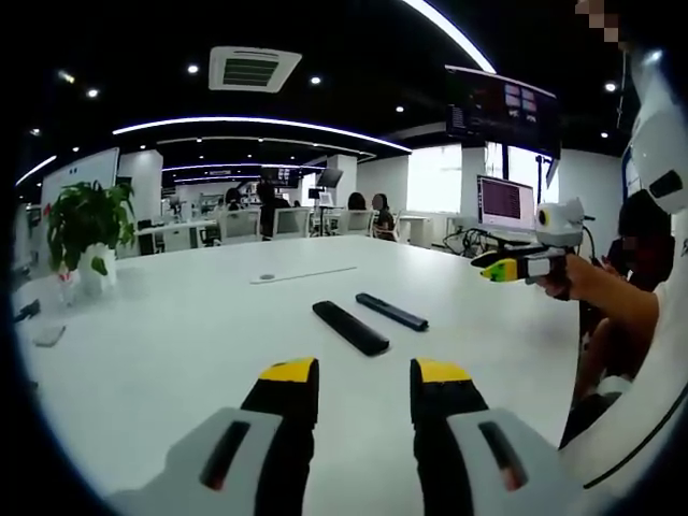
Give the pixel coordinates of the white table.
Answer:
(161,355)

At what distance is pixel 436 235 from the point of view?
4865 mm

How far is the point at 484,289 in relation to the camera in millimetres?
477

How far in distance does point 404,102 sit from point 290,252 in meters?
3.67

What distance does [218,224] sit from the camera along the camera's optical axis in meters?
2.28

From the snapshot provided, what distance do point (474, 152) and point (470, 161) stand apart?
251mm

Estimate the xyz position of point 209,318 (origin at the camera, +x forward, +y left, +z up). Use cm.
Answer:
(29.6, 24.5, -9.2)

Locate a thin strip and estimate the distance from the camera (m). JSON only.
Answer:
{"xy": [303, 275], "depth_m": 0.540}

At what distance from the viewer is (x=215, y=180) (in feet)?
17.02

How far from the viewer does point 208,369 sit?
18.9 cm

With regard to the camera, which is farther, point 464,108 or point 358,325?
point 464,108

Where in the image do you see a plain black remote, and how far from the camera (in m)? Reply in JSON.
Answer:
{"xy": [352, 327], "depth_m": 0.294}

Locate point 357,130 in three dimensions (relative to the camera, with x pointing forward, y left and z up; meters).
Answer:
(4.312, 0.078, 2.826)

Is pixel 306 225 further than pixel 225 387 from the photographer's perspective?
Yes

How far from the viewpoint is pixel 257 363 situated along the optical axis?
8.57 inches

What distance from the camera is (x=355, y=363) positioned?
23.7cm

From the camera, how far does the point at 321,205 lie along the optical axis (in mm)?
3845

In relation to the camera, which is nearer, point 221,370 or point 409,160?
point 221,370

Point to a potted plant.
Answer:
(88, 231)

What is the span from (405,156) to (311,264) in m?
5.54

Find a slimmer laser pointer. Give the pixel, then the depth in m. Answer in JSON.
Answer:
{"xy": [391, 312], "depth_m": 0.346}

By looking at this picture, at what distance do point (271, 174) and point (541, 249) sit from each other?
3.47m
